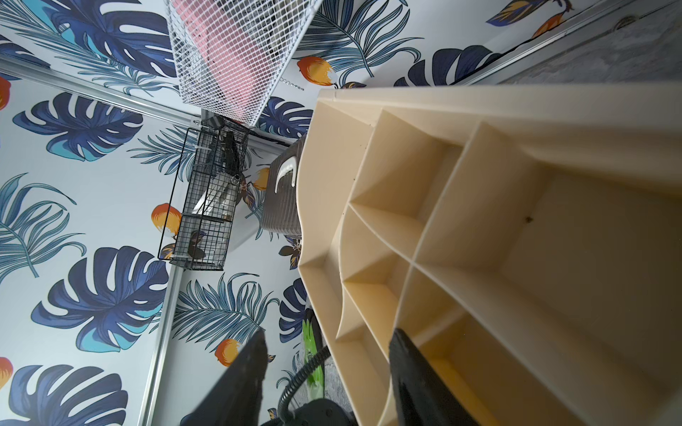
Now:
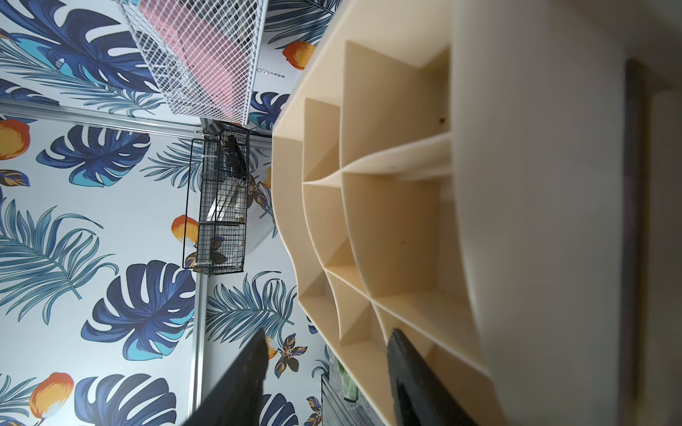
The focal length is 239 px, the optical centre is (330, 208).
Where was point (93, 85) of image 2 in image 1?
[94, 56]
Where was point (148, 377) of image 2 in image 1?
[100, 371]
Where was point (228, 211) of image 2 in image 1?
[216, 207]
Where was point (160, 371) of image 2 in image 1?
[115, 366]
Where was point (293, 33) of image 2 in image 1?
[311, 48]
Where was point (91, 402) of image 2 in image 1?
[29, 393]
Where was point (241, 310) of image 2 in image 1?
[212, 309]
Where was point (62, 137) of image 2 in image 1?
[46, 102]
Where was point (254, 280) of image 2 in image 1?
[230, 280]
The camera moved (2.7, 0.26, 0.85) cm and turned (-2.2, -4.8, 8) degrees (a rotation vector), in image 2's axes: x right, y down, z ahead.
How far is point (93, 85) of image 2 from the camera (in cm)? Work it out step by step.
Same point in image 1: (94, 56)
Lens distortion: small, but non-square pixels can throw off triangulation
Depth: about 49.6 cm
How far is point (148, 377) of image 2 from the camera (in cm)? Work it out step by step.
Same point in image 1: (100, 371)
Lens distortion: small, but non-square pixels can throw off triangulation
Depth: about 62.5 cm
